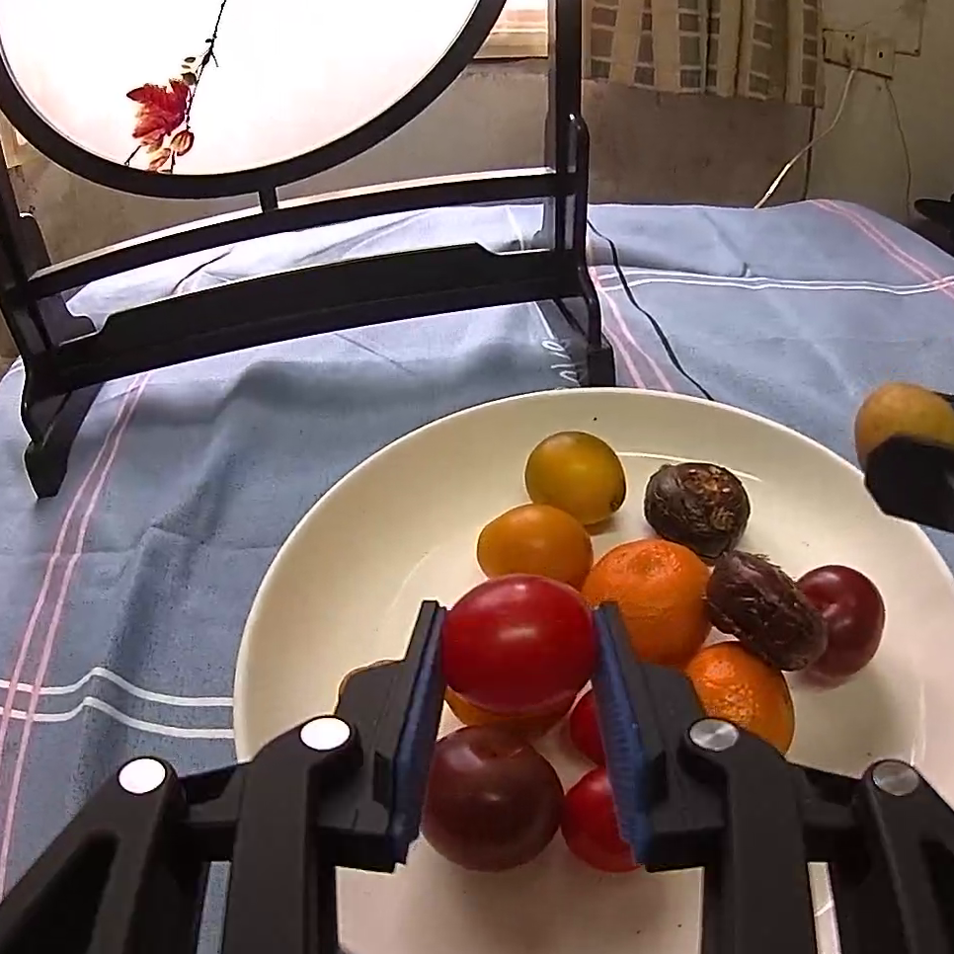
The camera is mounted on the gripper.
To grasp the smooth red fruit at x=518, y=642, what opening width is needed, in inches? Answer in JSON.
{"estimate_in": 1.1}
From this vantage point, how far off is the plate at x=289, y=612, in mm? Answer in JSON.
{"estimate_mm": 196}
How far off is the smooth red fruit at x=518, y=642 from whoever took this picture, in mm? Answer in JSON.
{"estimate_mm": 103}
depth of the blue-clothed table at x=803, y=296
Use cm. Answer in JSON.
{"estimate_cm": 43.3}
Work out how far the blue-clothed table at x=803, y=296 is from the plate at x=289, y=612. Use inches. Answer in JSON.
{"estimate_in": 17.0}
